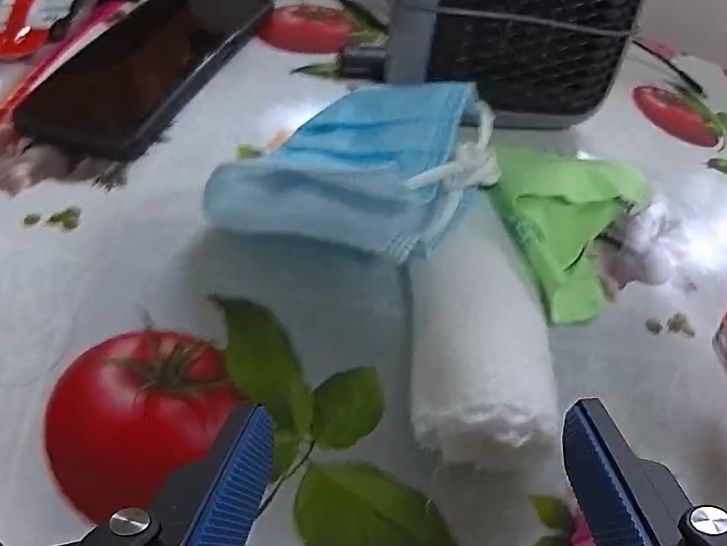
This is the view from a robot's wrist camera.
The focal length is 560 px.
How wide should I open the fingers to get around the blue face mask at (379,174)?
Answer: 9.6 cm
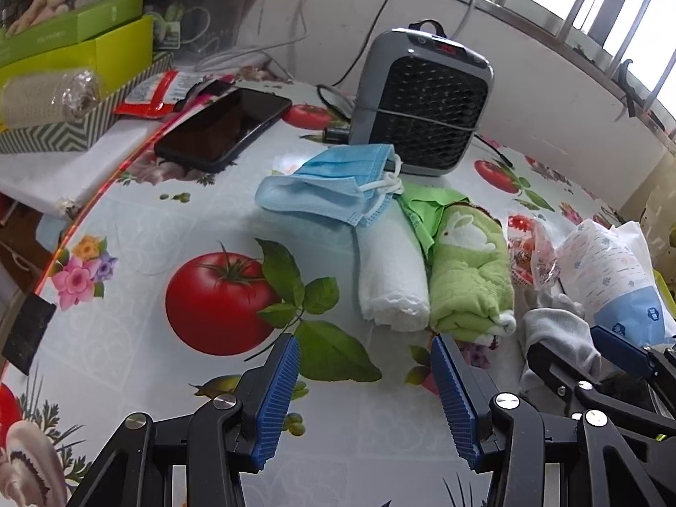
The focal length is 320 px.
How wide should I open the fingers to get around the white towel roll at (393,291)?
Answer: 4.0 cm
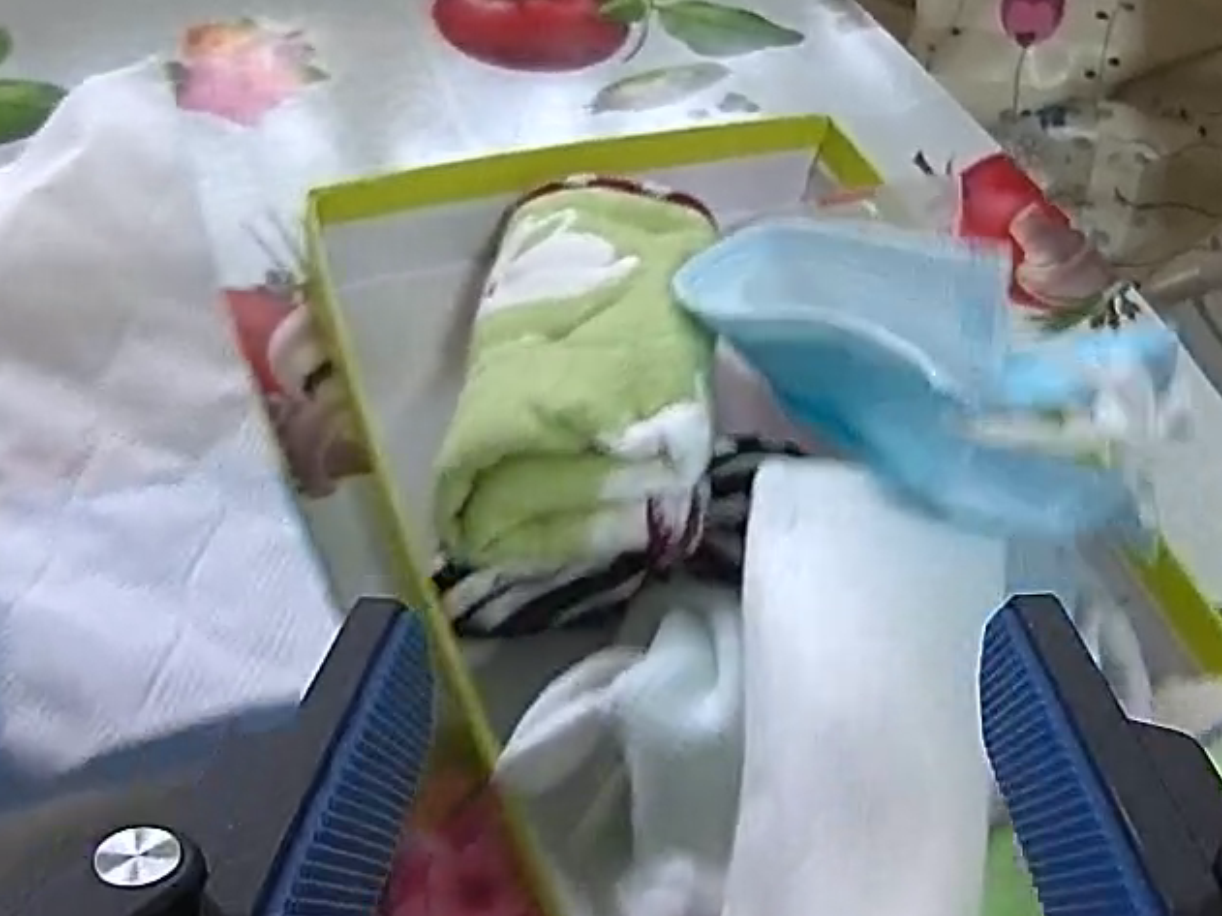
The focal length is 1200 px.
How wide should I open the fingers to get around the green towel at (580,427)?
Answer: 4.7 cm
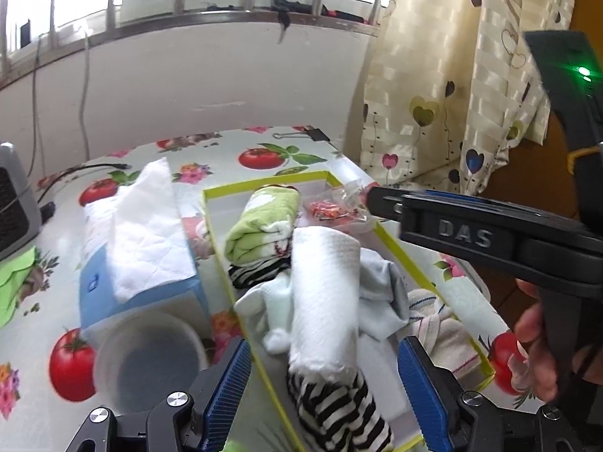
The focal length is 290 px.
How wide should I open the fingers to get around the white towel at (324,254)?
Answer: 3.8 cm
